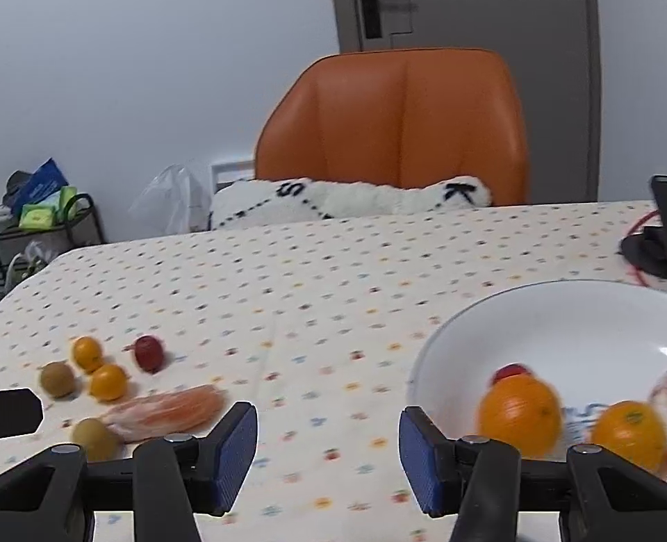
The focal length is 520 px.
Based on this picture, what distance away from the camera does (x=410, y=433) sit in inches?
4.67

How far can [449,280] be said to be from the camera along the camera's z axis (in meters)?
0.408

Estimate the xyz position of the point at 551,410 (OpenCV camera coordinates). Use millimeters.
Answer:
(100, 63, 216)

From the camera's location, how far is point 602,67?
1.500 meters

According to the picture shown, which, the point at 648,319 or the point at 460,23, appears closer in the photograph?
the point at 648,319

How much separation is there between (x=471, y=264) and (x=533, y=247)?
0.215ft

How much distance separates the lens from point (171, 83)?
1674 millimetres

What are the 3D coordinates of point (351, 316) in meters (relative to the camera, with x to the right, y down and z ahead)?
(0.013, 0.033, 0.378)

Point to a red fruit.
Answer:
(513, 372)

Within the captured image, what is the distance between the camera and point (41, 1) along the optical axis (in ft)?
5.040

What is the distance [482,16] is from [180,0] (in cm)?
100.2

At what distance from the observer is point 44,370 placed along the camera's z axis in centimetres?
32.0

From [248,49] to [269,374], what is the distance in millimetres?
1536

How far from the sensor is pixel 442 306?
14.63 inches

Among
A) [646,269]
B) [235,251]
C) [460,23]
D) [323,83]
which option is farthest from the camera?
[460,23]

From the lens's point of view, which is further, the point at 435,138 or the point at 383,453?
the point at 435,138

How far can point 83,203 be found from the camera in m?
1.824

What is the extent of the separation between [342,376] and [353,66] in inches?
27.70

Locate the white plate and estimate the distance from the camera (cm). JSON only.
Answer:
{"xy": [575, 319], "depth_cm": 29.5}
